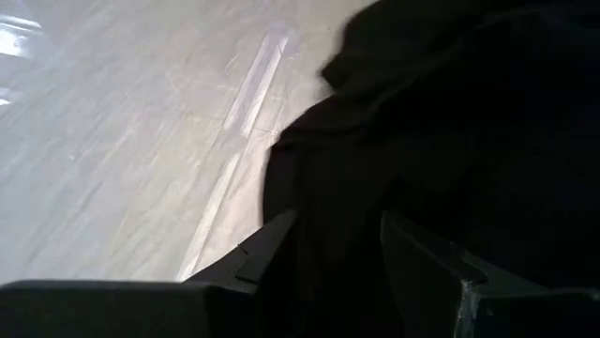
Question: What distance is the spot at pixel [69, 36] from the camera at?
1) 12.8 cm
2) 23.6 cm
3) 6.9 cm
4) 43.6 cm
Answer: 2

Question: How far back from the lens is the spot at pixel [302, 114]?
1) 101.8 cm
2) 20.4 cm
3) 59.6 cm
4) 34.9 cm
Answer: 2

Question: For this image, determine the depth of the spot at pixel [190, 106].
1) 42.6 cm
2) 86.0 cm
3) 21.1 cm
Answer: 3

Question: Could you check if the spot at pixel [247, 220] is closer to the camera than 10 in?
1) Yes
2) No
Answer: 1

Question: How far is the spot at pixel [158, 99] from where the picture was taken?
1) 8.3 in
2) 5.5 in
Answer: 1

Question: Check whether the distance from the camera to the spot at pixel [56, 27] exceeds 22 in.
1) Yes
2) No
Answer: 2

